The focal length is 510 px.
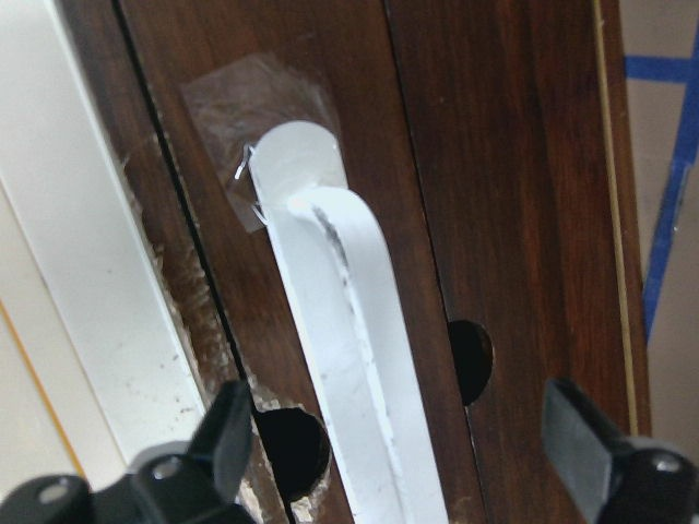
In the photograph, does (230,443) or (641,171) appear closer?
(230,443)

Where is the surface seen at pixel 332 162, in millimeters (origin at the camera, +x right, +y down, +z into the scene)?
(-8, -32, 165)

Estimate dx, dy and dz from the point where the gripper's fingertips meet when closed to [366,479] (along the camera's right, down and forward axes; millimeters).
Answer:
(-9, 41, 26)

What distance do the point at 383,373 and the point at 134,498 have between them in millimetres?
73

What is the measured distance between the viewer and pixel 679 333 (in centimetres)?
24.3

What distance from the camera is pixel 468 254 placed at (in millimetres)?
201

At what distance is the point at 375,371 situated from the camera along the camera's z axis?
0.146 meters

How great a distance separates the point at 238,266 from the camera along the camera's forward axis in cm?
15.9

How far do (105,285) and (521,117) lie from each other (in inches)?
6.32

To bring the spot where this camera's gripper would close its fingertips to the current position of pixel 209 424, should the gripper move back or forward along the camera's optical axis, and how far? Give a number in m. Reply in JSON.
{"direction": "back", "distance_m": 0.042}

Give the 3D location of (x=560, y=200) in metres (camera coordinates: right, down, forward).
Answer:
(0.086, -0.025, 0.218)

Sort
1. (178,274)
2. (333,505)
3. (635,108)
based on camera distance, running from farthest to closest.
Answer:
(635,108) > (333,505) > (178,274)

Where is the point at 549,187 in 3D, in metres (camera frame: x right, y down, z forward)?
(0.080, -0.030, 0.214)

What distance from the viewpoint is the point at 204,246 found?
15.4 cm

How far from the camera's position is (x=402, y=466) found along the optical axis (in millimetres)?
155

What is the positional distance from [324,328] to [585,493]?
87 mm

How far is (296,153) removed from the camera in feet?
0.520

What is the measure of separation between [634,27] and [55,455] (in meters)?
0.262

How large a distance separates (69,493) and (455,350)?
147 mm

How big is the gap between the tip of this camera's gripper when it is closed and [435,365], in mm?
47

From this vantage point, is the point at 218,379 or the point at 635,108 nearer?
the point at 218,379

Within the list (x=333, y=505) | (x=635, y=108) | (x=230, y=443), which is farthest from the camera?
(x=635, y=108)

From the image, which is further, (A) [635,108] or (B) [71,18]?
(A) [635,108]

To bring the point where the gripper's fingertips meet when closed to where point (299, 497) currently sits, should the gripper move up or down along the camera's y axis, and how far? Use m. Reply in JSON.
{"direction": "down", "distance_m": 0.047}

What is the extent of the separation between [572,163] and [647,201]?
46mm

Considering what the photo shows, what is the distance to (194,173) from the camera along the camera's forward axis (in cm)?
14.9

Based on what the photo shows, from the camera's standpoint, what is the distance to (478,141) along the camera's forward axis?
0.194m
